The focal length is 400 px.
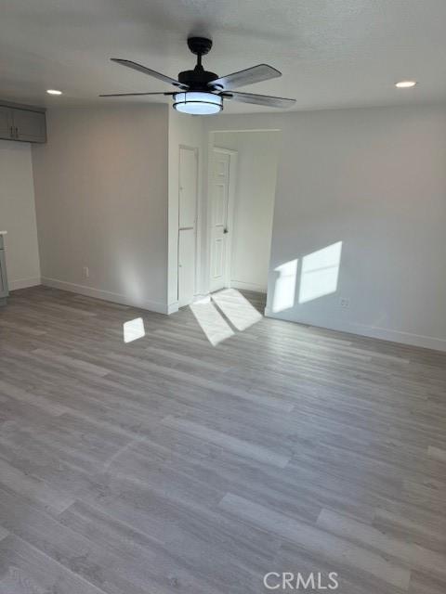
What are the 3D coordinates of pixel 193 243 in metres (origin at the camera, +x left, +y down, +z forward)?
(0.40, -0.73, 5.41)

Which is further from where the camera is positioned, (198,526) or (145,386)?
(145,386)

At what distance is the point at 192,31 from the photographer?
91.2 inches

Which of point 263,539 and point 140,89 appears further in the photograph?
point 140,89

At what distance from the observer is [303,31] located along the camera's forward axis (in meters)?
2.26

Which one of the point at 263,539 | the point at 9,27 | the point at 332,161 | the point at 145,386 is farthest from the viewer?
the point at 332,161

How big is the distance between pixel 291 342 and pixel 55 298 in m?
3.40

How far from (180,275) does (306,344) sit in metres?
1.91

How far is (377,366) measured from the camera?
3904 millimetres

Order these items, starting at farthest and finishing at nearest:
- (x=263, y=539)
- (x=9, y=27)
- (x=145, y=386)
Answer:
(x=145, y=386)
(x=9, y=27)
(x=263, y=539)

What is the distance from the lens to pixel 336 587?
5.59 feet

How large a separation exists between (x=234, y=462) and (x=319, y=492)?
518 millimetres

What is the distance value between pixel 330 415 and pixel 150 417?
52.9 inches

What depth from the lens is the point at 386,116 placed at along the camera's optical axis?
411 centimetres

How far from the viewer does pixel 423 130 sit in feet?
13.1

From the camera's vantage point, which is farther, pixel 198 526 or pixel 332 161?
pixel 332 161

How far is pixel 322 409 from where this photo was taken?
122 inches

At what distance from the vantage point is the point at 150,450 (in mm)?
2520

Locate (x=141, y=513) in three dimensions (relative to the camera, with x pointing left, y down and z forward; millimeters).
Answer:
(415, 1106, 2031)

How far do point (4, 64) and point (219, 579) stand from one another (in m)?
3.92

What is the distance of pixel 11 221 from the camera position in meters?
5.78

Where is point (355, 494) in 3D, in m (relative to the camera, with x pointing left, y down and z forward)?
(-0.74, 1.11, 2.23)

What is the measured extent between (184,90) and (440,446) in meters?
2.85
